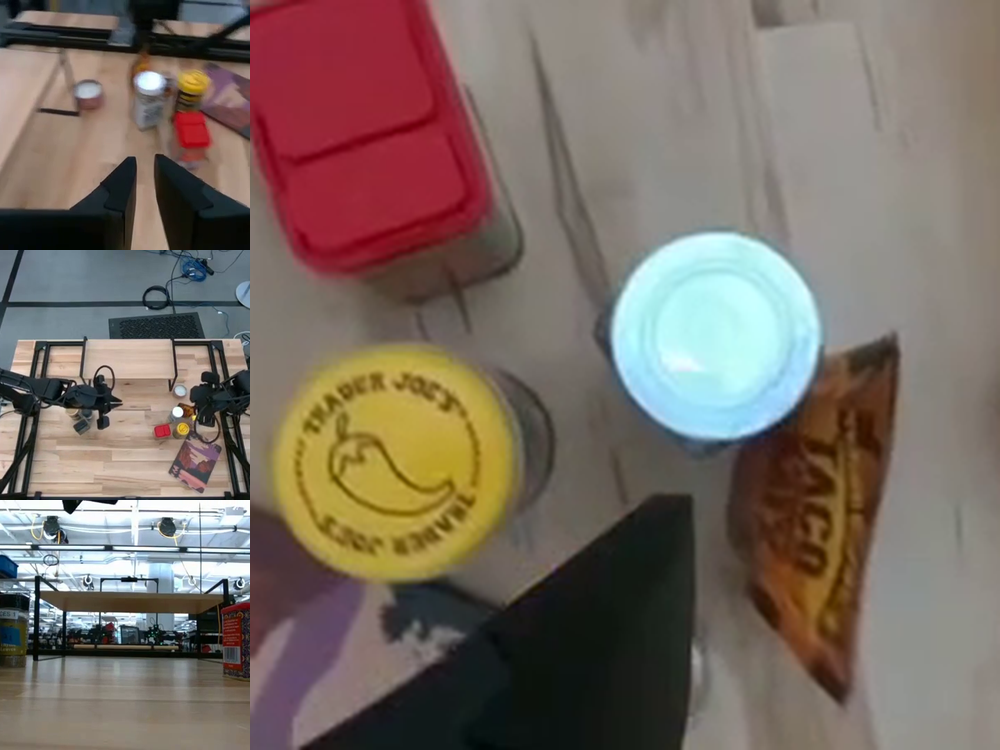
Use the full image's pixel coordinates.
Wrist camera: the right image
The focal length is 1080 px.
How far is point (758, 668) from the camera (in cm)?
33.2
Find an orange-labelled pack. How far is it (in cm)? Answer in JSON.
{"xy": [812, 508], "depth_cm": 26.0}
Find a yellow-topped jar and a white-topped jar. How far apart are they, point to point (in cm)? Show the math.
Yellow-topped jar: pixel (401, 462), depth ≈ 21.7 cm
White-topped jar: pixel (716, 333), depth ≈ 22.8 cm
Offset in the image plane ≈ 6.8 cm
Depth offset = 22.8 − 21.7 = 1.1 cm
Total distance = √(offset in the image plane² + depth offset²) = √(6.8² + 1.1²) = 6.9 cm
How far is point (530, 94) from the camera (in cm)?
33.3
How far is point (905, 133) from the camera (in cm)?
34.7
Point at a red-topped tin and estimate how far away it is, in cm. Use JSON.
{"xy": [368, 120], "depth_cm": 24.7}
